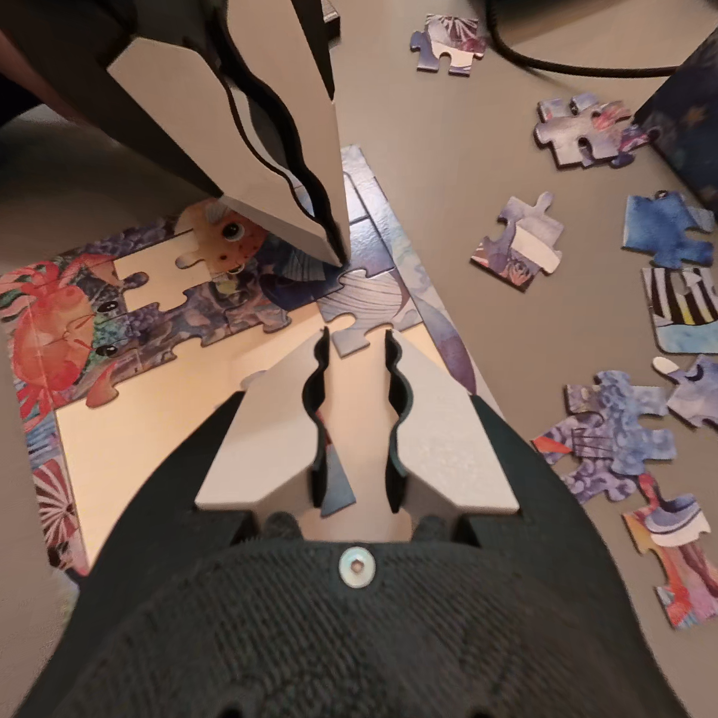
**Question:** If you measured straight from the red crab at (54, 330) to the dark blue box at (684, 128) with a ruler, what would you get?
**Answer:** 0.356 m

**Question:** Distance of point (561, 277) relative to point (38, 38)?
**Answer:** 0.215 m

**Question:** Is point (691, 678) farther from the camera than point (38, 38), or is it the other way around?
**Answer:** point (691, 678)

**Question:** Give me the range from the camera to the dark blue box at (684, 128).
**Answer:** 0.164 m

